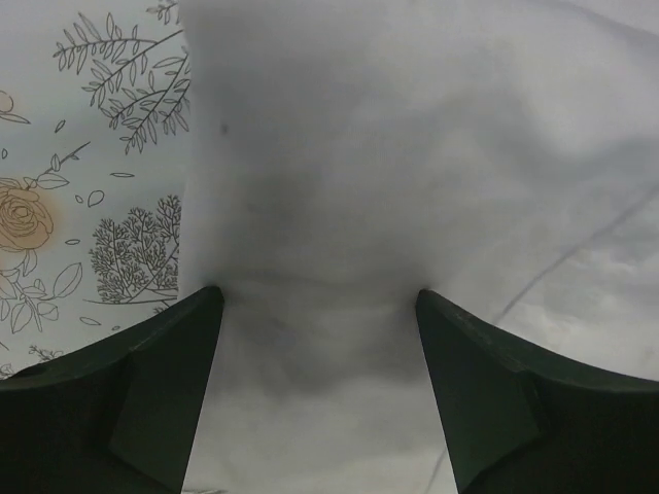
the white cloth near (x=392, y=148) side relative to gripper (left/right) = Right
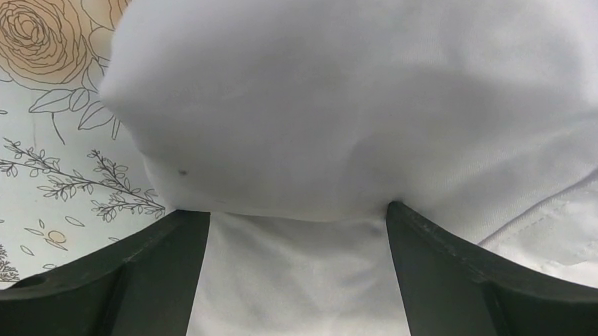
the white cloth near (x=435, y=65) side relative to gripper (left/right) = Right
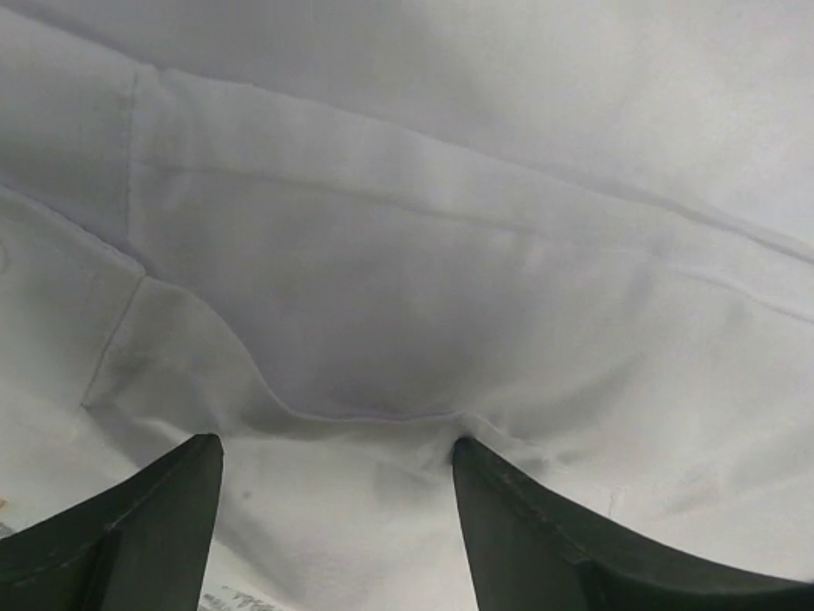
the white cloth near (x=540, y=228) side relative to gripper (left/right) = Right
